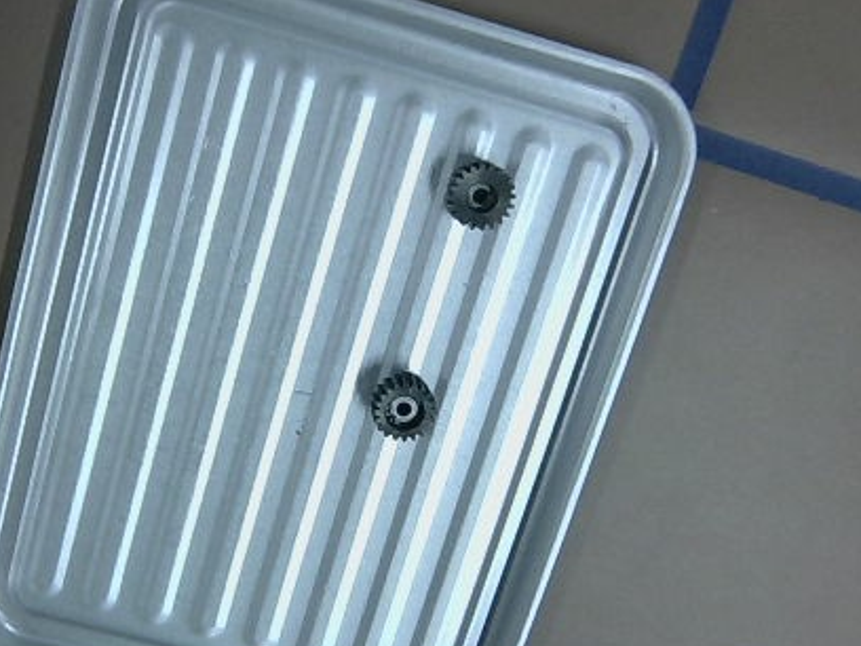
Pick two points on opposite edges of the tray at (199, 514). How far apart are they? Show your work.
Real size ≈ 20.1 cm
Edges: (18, 281), (596, 439)
Size in the image = √((596 − 18)² + (439 − 281)²) = 599 px
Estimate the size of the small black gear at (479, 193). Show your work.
Real size ≈ 2.1 cm
Edges: (468, 226), (490, 162)
Size in the image = √((490 − 468)² + (226 − 162)²) = 68 px
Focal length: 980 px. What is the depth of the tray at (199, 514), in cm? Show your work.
Depth = focal length × real size / size in the image = 980 × 20.1 / 599 = 32.9 cm
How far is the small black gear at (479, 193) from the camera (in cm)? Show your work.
Depth = focal length × real size / size in the image = 980 × 2.1 / 68 = 30.3 cm
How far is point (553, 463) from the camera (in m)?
0.344
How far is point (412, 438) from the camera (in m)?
0.331
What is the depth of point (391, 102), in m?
0.319
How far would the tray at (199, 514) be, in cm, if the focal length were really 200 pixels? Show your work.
Depth = focal length × real size / size in the image = 200 × 20.1 / 599 = 6.7 cm
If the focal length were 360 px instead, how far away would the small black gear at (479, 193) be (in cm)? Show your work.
Depth = focal length × real size / size in the image = 360 × 2.1 / 68 = 11.1 cm
